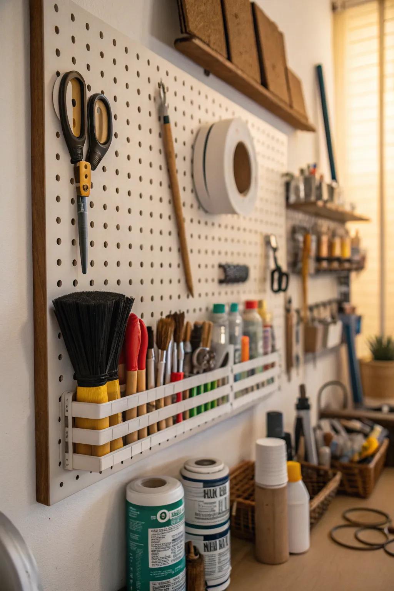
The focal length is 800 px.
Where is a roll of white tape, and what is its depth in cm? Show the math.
Pixel: (225, 167)
Opposite edges: (222, 121), (228, 212)
Size in the image = sqrt((228 - 222)^2 + (212 - 121)^2) = 91 px
True size: about 12.5 cm
Distance from the camera = focal length * true size / size in the image = 800 * 12.5 / 91 = 109.9 cm
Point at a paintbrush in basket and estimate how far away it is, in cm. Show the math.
Pixel: (89, 350)
Opposite edges: (86, 291), (94, 454)
Size in the image = sqrt((94 - 86)^2 + (454 - 291)^2) = 163 px
True size: about 17.3 cm
Distance from the camera = focal length * true size / size in the image = 800 * 17.3 / 163 = 84.9 cm
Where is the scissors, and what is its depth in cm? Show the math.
Pixel: (78, 139)
Opposite edges: (78, 72), (85, 272)
Size in the image = sqrt((85 - 78)^2 + (272 - 72)^2) = 200 px
True size: about 21.9 cm
Distance from the camera = focal length * true size / size in the image = 800 * 21.9 / 200 = 87.6 cm
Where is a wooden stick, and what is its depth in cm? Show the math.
Pixel: (177, 199)
Opposite edges: (165, 114), (191, 295)
Size in the image = sqrt((191 - 165)^2 + (295 - 114)^2) = 183 px
True size: about 23.6 cm
Distance from the camera = focal length * true size / size in the image = 800 * 23.6 / 183 = 103.2 cm
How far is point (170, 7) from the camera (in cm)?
106.8
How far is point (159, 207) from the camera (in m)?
1.02
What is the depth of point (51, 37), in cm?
84.9
